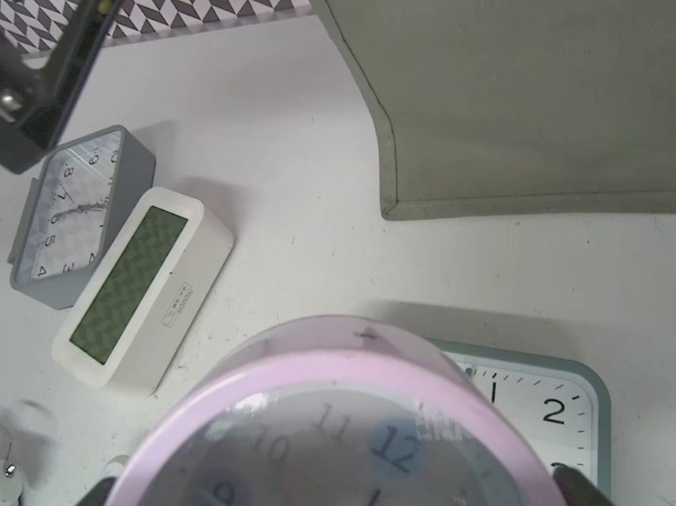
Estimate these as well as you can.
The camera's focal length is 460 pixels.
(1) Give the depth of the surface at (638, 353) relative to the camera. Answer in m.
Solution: 0.272
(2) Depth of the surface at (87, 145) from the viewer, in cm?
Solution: 41.9
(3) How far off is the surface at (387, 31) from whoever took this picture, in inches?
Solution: 9.3
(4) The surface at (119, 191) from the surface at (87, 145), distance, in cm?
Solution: 7.7
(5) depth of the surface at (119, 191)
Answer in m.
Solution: 0.384
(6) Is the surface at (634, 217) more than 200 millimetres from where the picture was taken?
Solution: Yes.
